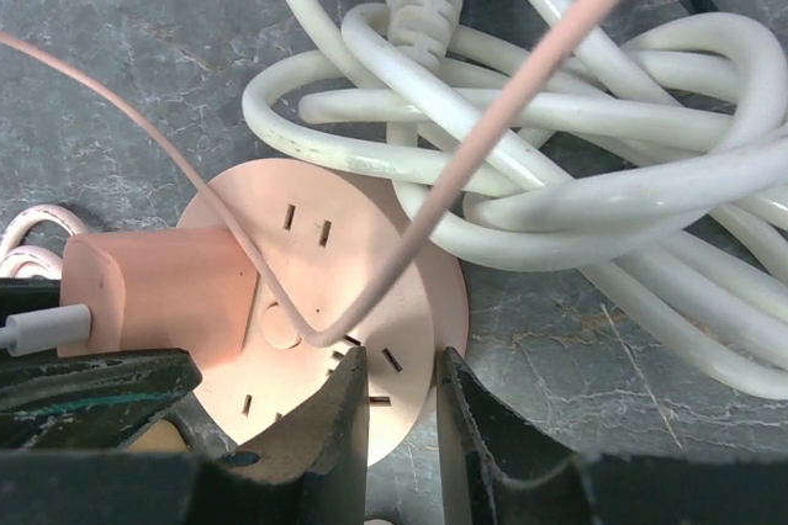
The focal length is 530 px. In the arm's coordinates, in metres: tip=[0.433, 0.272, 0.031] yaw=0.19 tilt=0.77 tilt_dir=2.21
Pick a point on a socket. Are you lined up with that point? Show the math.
Socket: pixel (320, 216)
Where the gripper would land, going straight down: (404, 357)
Offset right in the image: about -0.025 m
Offset up in the image: about 0.038 m
Image right, in the arm's axes = (cos(yaw), sin(yaw)) = (cos(0.19), sin(0.19)) = (0.982, 0.189)
Image up, in the arm's axes = (-sin(yaw), cos(yaw)) = (-0.189, 0.982)
Move = offset right * image right + offset up * image up = -0.025 * (0.982, 0.189) + 0.038 * (-0.189, 0.982) = (-0.032, 0.033) m
Target = tip + move = (0.433, 0.272) + (-0.032, 0.033) = (0.401, 0.305) m
Distance to move = sqrt((-0.032)^2 + 0.033^2) = 0.046 m
Lined up (within 0.02 m)? 0.046 >= 0.02, so no
